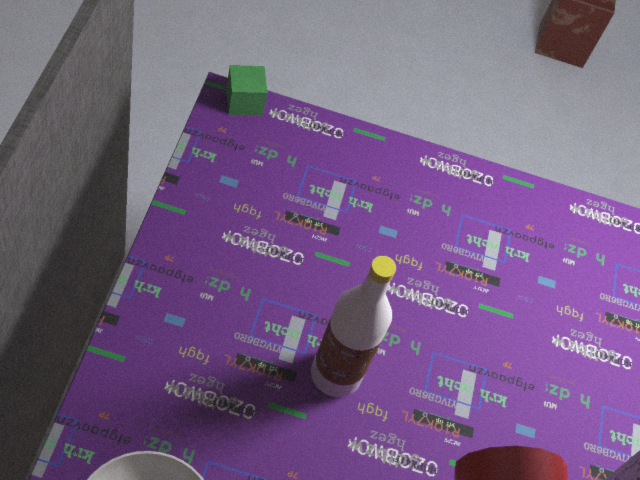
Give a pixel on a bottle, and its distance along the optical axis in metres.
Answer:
(354, 332), 1.297 metres

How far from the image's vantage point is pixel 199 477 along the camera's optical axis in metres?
1.30

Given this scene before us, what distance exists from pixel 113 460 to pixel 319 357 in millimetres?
312

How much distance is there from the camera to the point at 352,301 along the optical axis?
128.6 centimetres

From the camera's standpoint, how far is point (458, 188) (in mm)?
1704

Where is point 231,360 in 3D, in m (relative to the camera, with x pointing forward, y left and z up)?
(1.454, 0.128, -0.174)

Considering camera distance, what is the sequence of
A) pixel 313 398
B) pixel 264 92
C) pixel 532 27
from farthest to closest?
pixel 532 27
pixel 264 92
pixel 313 398

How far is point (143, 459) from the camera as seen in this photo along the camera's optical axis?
4.304 feet

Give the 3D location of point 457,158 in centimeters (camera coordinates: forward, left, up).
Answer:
(174.0, -23.7, 14.1)

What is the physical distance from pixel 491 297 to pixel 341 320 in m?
0.38

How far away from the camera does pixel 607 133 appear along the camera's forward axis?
2.81 meters

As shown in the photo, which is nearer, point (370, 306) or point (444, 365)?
point (370, 306)

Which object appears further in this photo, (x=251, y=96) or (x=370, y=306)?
(x=251, y=96)

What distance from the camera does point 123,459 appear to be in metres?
1.30

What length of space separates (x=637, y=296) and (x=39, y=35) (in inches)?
67.47

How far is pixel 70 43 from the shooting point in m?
1.41

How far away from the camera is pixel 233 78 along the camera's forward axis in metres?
1.67

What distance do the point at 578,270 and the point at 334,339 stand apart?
1.708ft
